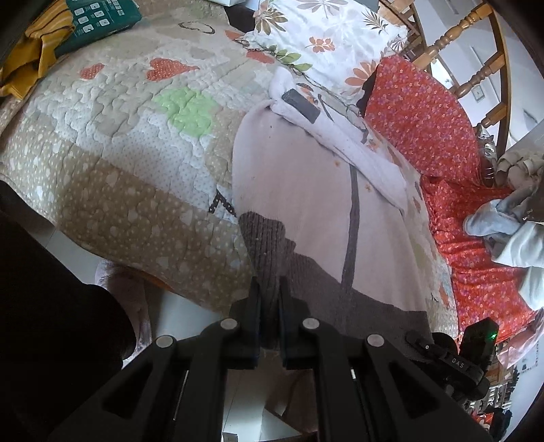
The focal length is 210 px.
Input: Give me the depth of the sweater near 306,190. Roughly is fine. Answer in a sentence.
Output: From where the picture was taken, the sweater near 306,190 is about 266 millimeters away.
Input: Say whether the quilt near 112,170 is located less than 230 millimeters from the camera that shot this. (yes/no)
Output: Yes
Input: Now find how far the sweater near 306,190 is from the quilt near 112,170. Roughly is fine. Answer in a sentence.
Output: A straight line from the quilt near 112,170 to the sweater near 306,190 would be 230 millimeters long.
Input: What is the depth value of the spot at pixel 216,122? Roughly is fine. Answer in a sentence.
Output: The estimated depth of the spot at pixel 216,122 from the camera is 230 millimeters.
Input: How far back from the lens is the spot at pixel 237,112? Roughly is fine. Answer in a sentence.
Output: From the viewpoint of this photo, the spot at pixel 237,112 is 264 millimeters away.
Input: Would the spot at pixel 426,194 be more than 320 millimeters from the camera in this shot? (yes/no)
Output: Yes
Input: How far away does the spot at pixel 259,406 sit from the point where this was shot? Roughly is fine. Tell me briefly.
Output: The spot at pixel 259,406 sits 412 millimeters from the camera.
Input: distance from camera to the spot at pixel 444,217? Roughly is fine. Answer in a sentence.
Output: In camera coordinates, the spot at pixel 444,217 has a depth of 624 millimeters.
